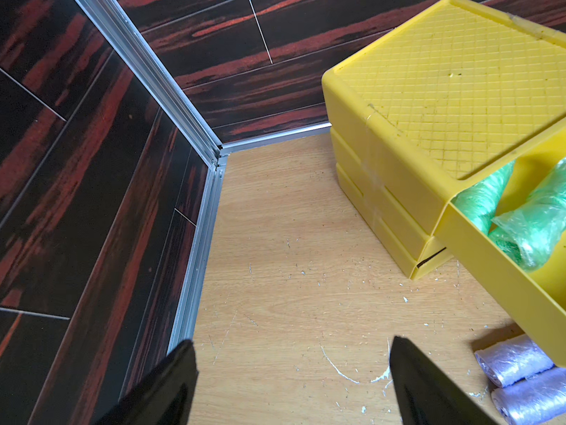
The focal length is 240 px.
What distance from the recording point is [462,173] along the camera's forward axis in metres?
0.184

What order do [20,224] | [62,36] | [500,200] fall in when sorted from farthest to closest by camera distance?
[62,36], [20,224], [500,200]

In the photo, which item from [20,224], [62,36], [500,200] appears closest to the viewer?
[500,200]

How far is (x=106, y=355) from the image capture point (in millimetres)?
360

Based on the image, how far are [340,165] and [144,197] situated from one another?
35.9cm

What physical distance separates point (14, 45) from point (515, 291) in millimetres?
561

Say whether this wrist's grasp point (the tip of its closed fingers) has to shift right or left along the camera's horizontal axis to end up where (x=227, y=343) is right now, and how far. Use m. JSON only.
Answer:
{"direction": "left", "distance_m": 0.094}

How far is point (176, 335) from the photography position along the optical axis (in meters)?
0.476

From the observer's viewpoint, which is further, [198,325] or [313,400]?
[198,325]

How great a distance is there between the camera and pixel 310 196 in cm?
48.3

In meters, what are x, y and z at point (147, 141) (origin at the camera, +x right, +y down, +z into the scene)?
(-0.260, -0.127, 0.467)

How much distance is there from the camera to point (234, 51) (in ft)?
1.449

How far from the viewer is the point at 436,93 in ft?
0.748

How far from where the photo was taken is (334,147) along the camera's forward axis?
0.368 m

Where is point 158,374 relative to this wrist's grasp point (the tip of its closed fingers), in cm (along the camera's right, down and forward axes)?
(-4.2, -0.4, -2.0)

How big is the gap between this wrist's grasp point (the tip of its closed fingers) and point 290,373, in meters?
0.309

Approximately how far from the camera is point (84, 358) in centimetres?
33.4

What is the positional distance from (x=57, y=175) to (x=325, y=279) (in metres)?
0.408

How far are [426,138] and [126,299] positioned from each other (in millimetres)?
471

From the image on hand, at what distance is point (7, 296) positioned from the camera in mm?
271

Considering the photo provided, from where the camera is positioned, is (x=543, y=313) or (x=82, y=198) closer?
(x=543, y=313)

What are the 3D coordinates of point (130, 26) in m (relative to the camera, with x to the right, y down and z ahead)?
(-0.253, -0.289, 0.407)

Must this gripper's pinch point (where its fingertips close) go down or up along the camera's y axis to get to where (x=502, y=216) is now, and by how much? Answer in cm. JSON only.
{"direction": "up", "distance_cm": 4.8}

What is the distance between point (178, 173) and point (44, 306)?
31.2 centimetres

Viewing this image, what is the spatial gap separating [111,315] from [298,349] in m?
0.292

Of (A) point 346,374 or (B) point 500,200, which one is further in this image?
(A) point 346,374

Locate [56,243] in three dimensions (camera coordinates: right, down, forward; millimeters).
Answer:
(-293, 38, 316)
